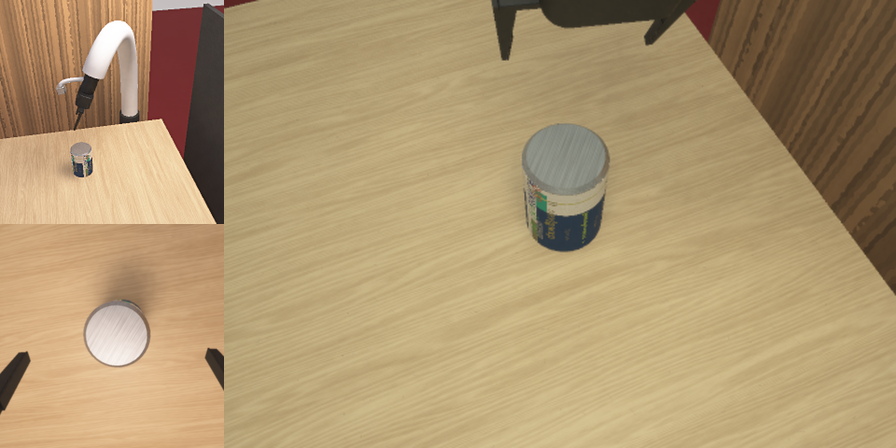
[INFO] the point at (58, 272) distance from viewpoint (meters): 0.32
[INFO] farther from lens, the can at pixel (116, 333) or the point at (101, 384): point at (101, 384)
[INFO] the point at (63, 329) camera distance (meters): 0.34
[INFO] nearest to cam (the point at (47, 302)|the point at (124, 307)): point at (124, 307)
[INFO] the point at (14, 275)–the can at pixel (116, 333) distance (meters): 0.22
[INFO] the point at (202, 378) depth estimate (meters): 0.33
